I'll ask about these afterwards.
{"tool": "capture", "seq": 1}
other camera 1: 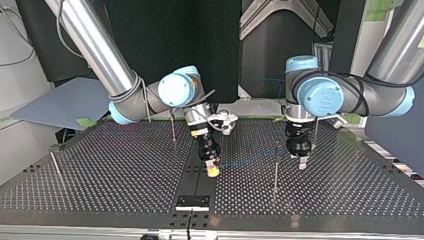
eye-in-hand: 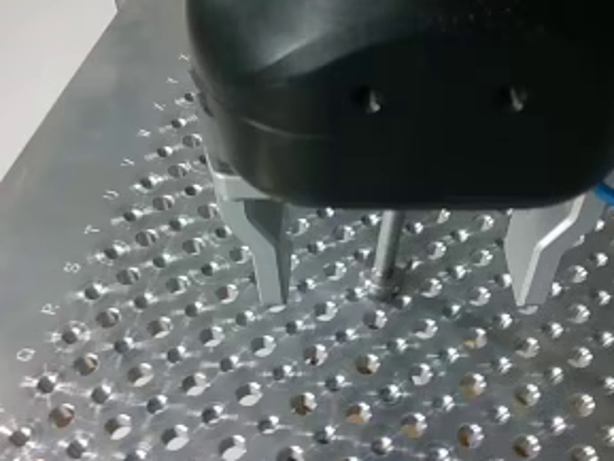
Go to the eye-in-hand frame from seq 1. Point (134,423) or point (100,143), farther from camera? Point (100,143).
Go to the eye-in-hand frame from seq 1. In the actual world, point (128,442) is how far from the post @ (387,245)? Roughly 11.4 cm.
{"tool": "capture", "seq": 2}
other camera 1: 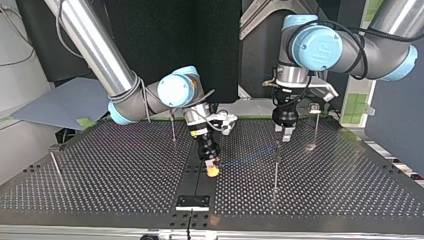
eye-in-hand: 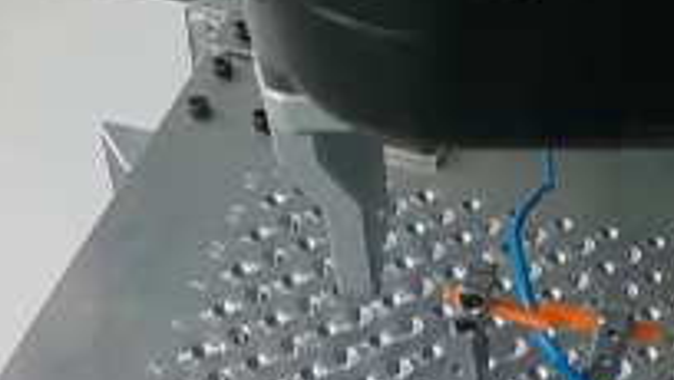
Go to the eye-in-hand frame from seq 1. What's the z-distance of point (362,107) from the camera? Roughly 7.7 cm.
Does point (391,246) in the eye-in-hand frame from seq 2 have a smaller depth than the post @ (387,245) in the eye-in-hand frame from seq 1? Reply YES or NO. NO.
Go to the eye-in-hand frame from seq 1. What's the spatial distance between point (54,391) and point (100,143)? Roughly 12.4 cm.
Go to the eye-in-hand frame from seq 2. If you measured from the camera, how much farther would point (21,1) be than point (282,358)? Roughly 133.5 cm.
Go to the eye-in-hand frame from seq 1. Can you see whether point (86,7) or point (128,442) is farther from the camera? Point (86,7).
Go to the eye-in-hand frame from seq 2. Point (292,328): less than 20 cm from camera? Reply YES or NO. NO.
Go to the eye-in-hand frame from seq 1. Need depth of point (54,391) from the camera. Roughly 23.4 cm.
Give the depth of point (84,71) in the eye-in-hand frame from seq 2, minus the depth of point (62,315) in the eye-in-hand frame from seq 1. 133.0 cm.
